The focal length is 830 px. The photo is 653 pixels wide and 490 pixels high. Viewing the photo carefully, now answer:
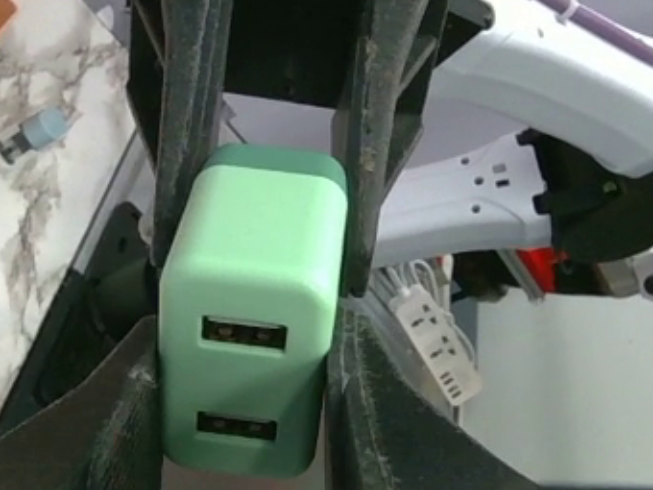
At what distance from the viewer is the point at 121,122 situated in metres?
0.729

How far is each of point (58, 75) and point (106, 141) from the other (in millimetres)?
67

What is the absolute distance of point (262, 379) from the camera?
0.124 metres

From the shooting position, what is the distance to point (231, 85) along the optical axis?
0.208 m

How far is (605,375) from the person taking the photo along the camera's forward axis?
2.590 meters

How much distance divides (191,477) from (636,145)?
41.4 centimetres

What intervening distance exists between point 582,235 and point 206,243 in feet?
1.396

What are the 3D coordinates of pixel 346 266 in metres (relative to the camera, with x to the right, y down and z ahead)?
(0.003, 0.004, 0.152)

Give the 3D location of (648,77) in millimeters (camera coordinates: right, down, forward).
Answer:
(160, -84, 421)

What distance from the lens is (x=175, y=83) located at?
0.154m

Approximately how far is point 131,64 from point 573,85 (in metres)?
0.253

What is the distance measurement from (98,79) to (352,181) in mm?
617

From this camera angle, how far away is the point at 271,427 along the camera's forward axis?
128 millimetres

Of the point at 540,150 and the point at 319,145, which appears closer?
the point at 540,150

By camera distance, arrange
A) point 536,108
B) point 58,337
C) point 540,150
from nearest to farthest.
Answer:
point 536,108 < point 540,150 < point 58,337

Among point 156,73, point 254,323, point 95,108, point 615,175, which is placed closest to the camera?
point 254,323

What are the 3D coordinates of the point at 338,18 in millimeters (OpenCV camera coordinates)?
(3, -55, 200)

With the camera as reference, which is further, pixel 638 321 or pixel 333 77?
pixel 638 321

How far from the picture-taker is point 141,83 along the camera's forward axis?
0.682ft

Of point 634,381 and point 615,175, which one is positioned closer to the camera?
point 615,175

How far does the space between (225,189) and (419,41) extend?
0.064m

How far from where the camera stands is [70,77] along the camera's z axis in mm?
688

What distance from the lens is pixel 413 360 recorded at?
40.70 inches
